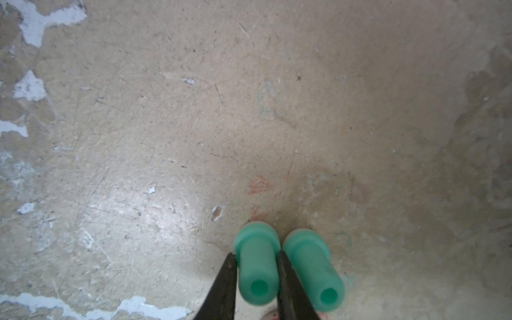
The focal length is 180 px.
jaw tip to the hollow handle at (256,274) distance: 2.0cm
